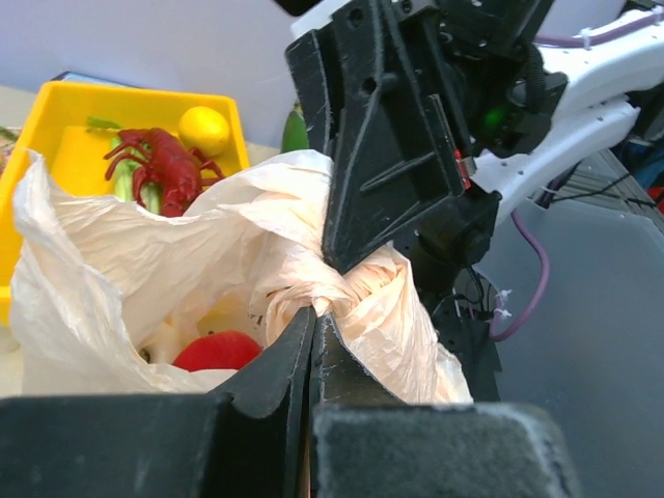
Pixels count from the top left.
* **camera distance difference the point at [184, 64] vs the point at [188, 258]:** 46.1 cm
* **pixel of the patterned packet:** not visible
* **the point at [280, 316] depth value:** 15.1 cm
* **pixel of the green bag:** not visible
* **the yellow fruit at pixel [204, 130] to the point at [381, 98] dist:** 44.0 cm
